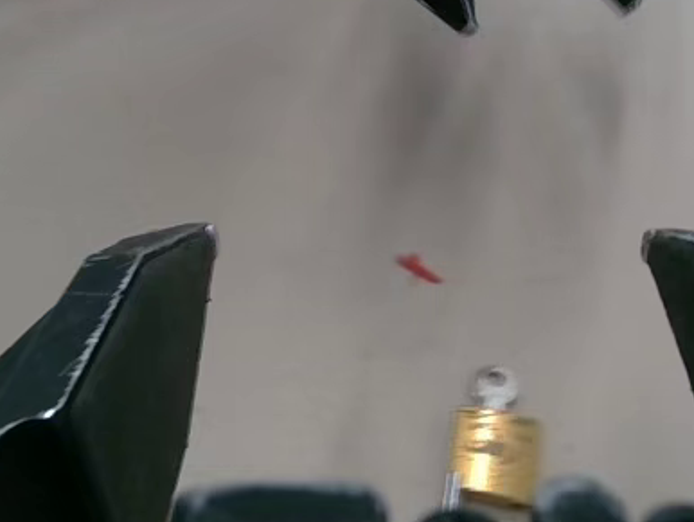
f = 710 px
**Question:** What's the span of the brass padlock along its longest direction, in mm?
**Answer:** ~36 mm

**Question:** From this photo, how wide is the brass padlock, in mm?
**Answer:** ~23 mm

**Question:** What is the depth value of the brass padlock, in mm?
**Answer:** ~179 mm

